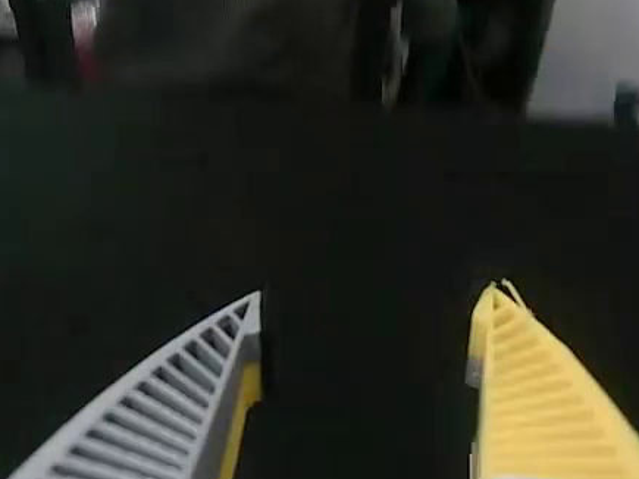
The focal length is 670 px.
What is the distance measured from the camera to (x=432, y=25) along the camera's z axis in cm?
91.4

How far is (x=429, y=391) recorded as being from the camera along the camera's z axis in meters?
0.268

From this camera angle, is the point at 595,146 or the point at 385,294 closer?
the point at 385,294

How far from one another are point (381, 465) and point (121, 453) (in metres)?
0.174

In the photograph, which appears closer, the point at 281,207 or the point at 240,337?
the point at 240,337

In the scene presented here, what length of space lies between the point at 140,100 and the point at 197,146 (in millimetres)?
71

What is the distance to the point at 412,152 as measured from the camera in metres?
0.394

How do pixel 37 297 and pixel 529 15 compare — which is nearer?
pixel 37 297

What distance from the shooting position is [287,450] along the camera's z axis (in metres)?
0.246

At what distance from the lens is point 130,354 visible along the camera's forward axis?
282 mm

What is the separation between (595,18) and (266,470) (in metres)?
1.908

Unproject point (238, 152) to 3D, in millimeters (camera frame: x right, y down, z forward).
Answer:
(-48, -52, 394)

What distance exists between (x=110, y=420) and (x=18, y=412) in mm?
194

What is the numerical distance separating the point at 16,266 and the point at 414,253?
0.625ft

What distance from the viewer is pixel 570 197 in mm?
362

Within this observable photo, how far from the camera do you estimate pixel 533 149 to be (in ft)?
1.311

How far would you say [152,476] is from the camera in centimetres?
8.3

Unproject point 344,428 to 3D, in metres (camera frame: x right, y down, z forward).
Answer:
(0.009, 0.069, 0.254)

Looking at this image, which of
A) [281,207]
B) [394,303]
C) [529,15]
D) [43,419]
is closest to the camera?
[43,419]

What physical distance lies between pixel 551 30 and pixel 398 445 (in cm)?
193.5

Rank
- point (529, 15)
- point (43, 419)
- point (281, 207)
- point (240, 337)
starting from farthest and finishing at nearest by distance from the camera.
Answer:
point (529, 15) > point (281, 207) > point (43, 419) > point (240, 337)

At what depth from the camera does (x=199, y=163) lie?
0.384 m

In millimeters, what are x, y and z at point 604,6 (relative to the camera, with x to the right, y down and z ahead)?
(779, -636, 1802)
